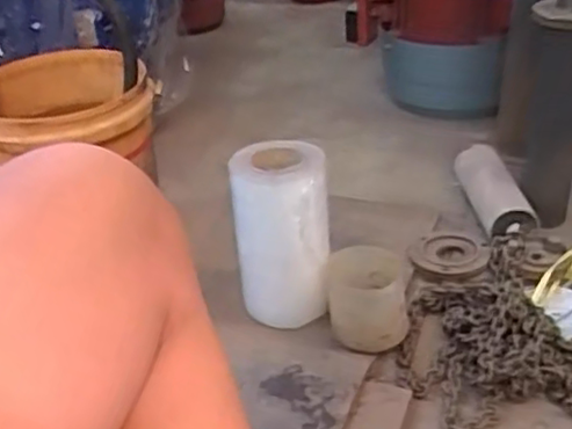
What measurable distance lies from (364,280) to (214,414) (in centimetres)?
66.2

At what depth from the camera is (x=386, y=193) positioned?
1.445 m

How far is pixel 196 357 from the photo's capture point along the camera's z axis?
18.39 inches

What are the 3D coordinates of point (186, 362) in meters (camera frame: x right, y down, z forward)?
(-0.061, 0.090, 0.461)

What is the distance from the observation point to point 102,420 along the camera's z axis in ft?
1.366

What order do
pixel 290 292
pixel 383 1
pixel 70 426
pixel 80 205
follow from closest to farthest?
pixel 70 426
pixel 80 205
pixel 290 292
pixel 383 1

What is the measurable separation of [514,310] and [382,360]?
196 mm

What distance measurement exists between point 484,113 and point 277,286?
0.766m

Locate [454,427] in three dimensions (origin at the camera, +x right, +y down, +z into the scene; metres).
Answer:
(0.210, 0.266, 0.956)

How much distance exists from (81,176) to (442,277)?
0.828m

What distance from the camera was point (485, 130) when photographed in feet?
5.161

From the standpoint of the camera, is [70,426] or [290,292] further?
[290,292]

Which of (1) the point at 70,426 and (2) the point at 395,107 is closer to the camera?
(1) the point at 70,426

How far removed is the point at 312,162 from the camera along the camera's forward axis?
103.2cm

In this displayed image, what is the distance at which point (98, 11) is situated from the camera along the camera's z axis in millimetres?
1494

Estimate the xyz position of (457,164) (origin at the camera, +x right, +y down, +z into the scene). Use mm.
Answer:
(315, -93, 1407)

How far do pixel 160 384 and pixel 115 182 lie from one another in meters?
0.124

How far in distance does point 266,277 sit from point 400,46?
0.736 meters

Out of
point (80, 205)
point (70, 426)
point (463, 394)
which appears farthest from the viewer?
point (463, 394)

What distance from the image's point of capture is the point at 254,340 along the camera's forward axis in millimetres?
1116

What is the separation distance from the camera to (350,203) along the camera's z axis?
4.776ft

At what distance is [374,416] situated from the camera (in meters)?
0.974

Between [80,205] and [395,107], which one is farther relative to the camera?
[395,107]
